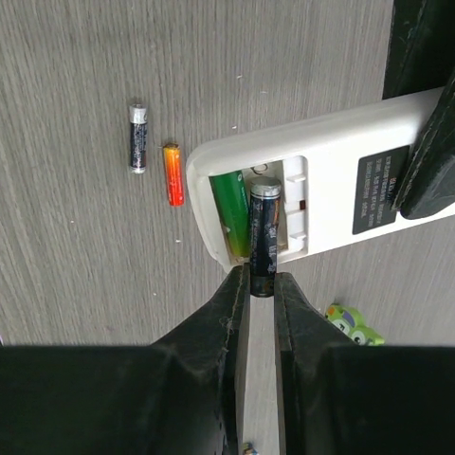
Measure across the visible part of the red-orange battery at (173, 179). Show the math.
Real span: about 4.4 cm
Edges: (170, 142), (176, 205)
Span in pixels = sqrt((176 - 170)^2 + (205 - 142)^2) = 63 px
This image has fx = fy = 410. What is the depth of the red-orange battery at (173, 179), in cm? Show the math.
Distance = focal length * real span / span in pixels = 410 * 4.4 / 63 = 28.6 cm
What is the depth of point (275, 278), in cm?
13.4
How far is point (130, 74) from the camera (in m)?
0.237
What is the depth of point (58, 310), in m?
0.287
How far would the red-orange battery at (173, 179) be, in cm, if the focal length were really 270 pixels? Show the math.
Distance = focal length * real span / span in pixels = 270 * 4.4 / 63 = 18.9 cm
